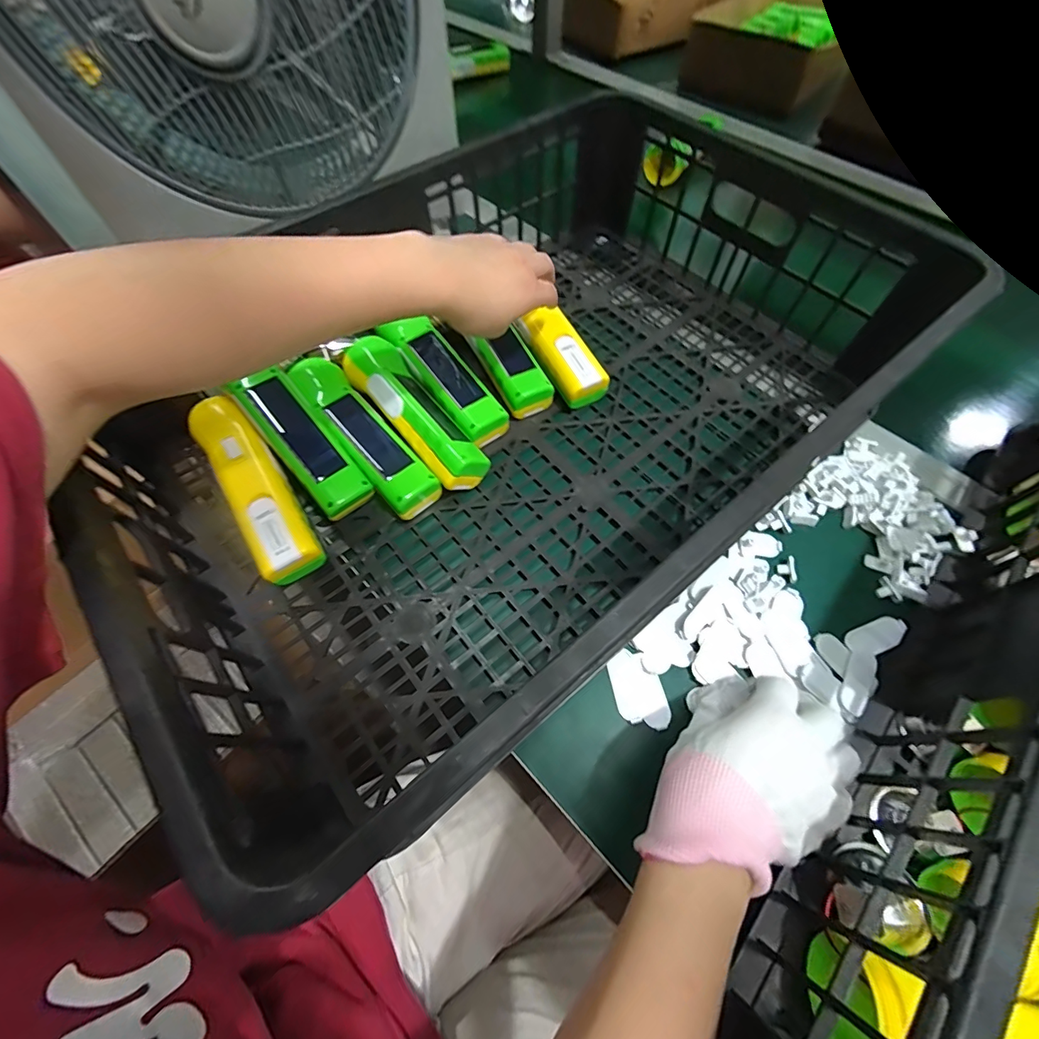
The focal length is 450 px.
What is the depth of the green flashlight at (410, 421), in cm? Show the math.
Edge pixels: (353, 342), (479, 483)
Physical size ~ 16.4 cm
Apparent size = sqrt((479 - 353)**2 + (483 - 342)**2) = 189 px
Depth = focal length * physical size / apparent size = 450 * 16.4 / 189 = 39.0 cm
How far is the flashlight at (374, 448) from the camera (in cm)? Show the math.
Edge pixels: (305, 357), (426, 509)
Physical size ~ 16.6 cm
Apparent size = sqrt((426 - 305)**2 + (509 - 357)**2) = 194 px
Depth = focal length * physical size / apparent size = 450 * 16.6 / 194 = 38.5 cm
